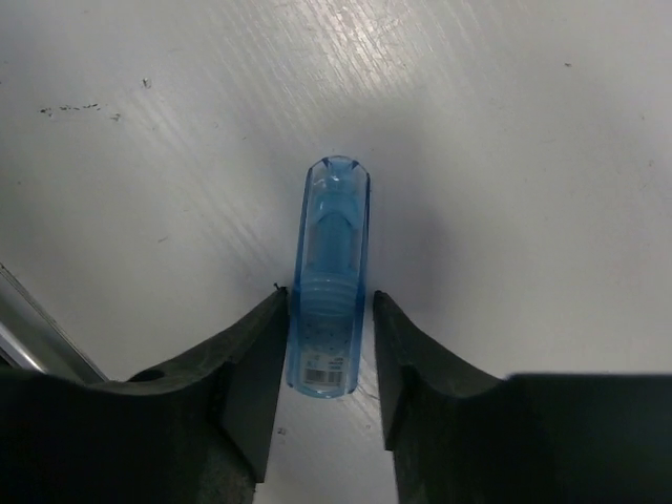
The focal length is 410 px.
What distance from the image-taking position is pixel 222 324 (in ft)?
0.51

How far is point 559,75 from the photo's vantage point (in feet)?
0.41

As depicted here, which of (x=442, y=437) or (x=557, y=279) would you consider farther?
(x=557, y=279)

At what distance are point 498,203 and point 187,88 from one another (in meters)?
0.11

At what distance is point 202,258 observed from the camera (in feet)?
0.48

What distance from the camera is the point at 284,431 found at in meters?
0.17

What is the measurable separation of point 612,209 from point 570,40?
0.06m

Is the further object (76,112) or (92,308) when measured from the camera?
(92,308)

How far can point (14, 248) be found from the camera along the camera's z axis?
0.489 ft

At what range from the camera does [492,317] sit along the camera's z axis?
0.484 feet

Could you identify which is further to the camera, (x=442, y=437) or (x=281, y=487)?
(x=281, y=487)

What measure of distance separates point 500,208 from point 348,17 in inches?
3.02

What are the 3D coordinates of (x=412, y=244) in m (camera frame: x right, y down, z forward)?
(0.023, -0.002, 0.141)

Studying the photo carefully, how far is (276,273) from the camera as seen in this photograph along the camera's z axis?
147mm

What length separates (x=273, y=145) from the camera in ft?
0.44

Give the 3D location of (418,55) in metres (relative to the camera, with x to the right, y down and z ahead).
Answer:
(0.022, -0.059, 0.124)

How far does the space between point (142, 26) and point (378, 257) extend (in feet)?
0.34

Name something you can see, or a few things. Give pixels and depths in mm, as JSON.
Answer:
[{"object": "blue capsule", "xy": [331, 242], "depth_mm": 131}, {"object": "table", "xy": [504, 158], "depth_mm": 132}]
